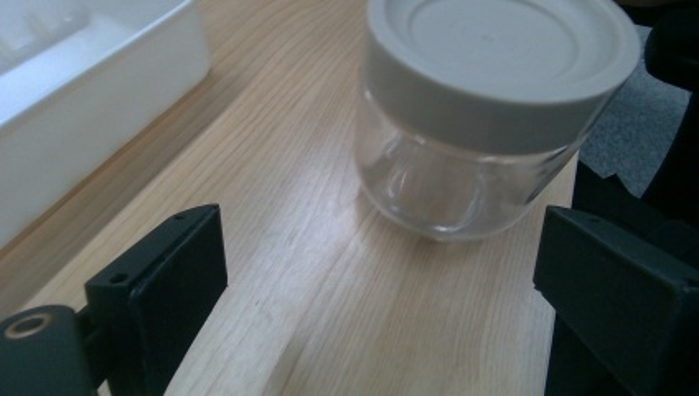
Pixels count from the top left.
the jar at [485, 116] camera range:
0.091 meters
